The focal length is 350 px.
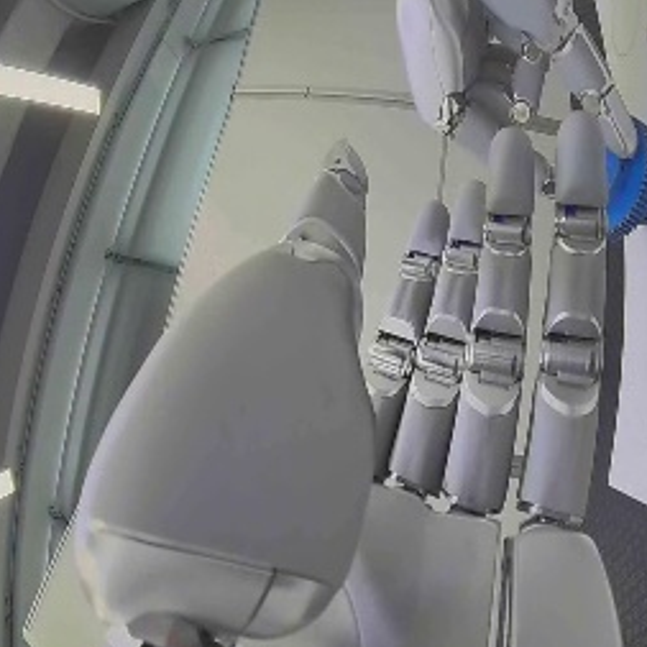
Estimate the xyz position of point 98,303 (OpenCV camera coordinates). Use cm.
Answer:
(-136.3, -7.6, 182.4)

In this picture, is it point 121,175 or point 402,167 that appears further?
point 121,175

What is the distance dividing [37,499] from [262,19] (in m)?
2.487

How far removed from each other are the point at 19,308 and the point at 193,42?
171.6 cm

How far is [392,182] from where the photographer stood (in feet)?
3.317

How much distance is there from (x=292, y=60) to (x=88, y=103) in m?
0.914

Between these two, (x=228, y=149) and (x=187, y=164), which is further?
(x=187, y=164)

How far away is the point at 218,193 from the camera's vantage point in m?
1.191

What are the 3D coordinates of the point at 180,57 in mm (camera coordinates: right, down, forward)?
(-960, -1403, 1890)

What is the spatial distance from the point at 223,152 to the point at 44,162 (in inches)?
52.24

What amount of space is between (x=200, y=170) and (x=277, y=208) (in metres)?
0.865

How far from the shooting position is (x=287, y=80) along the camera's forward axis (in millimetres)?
1162

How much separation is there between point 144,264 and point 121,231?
0.286 metres

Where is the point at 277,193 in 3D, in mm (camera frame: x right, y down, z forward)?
(-157, -353, 1120)

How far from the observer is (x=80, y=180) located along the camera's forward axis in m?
1.505

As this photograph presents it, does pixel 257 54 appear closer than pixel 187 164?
Yes

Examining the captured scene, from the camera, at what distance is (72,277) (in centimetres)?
164.0

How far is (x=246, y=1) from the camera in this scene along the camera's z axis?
5.860 ft

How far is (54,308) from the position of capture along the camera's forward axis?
1591 mm

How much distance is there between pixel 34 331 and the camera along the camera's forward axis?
1461mm

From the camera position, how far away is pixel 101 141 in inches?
62.06
